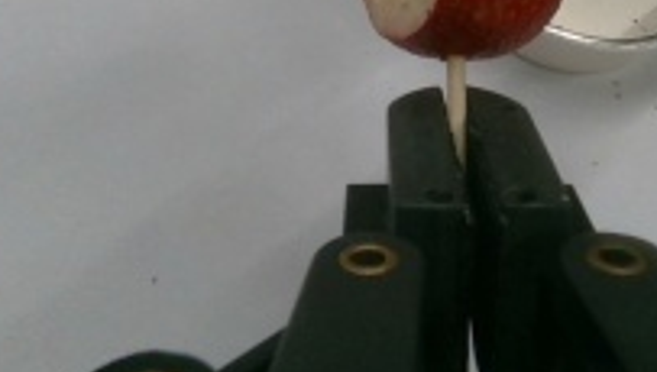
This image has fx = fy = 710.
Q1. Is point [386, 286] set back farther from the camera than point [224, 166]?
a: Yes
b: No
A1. b

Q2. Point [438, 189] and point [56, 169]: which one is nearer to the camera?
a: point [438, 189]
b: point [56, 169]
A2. a

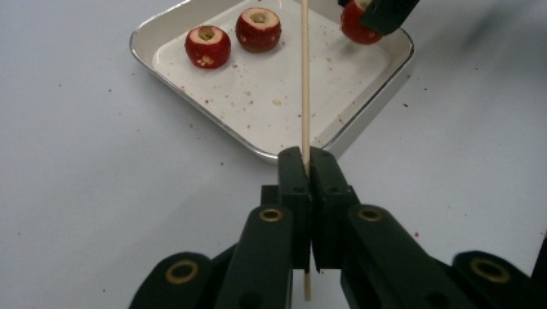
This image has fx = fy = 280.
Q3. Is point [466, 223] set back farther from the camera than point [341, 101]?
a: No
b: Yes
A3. a

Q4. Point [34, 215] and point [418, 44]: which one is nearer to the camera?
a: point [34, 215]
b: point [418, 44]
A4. a

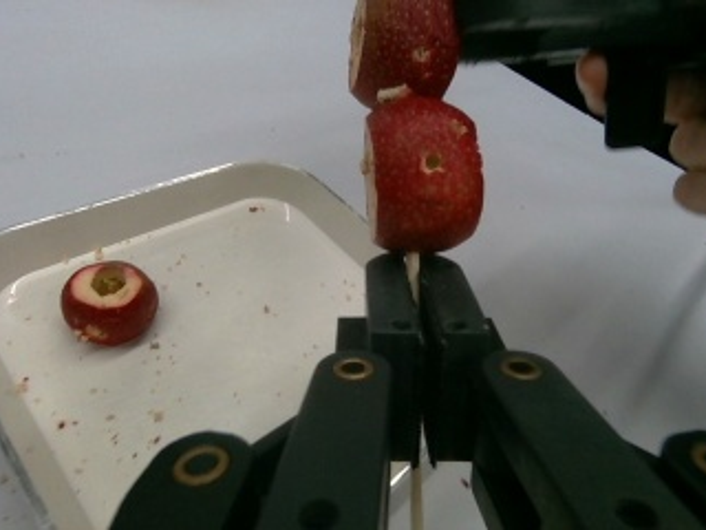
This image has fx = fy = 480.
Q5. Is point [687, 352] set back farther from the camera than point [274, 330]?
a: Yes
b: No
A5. a

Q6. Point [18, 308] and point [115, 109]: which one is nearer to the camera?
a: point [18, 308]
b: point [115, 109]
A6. a

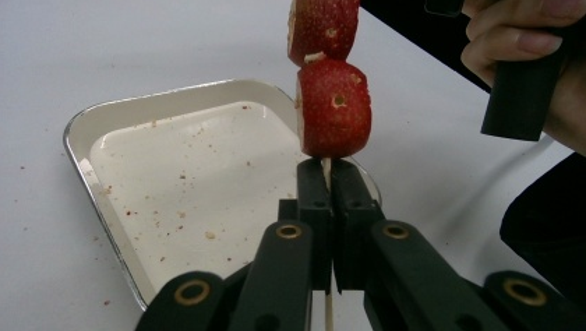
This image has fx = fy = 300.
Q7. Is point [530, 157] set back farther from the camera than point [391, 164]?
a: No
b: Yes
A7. b

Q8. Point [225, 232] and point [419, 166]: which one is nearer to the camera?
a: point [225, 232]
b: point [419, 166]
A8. a

